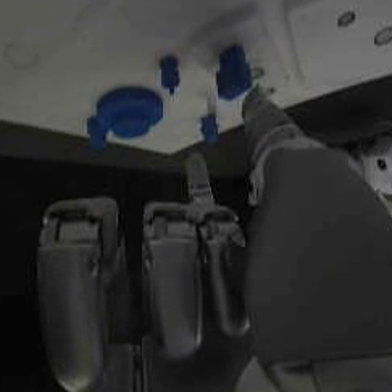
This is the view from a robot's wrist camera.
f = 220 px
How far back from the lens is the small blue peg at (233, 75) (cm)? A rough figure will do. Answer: about 13 cm
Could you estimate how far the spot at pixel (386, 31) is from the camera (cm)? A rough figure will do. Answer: about 11 cm
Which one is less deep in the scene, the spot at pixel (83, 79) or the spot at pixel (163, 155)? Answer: the spot at pixel (83, 79)
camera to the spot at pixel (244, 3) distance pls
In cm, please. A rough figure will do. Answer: about 11 cm
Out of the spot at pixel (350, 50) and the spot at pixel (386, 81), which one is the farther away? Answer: the spot at pixel (386, 81)
